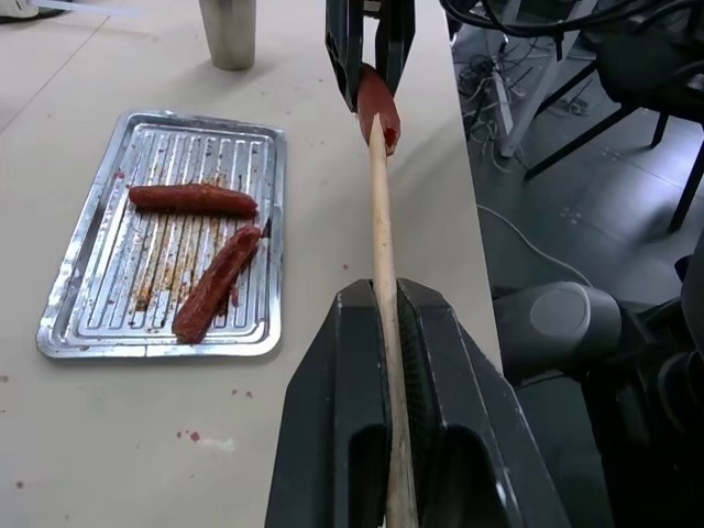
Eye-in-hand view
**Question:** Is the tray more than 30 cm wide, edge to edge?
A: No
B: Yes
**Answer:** A: No

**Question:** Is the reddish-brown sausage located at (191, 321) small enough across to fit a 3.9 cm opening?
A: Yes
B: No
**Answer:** A: Yes

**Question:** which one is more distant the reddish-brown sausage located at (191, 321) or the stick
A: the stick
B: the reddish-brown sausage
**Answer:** B: the reddish-brown sausage

